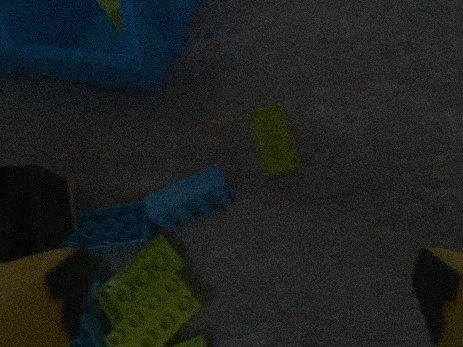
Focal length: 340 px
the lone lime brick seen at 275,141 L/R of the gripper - right
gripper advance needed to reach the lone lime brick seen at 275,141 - 196 mm
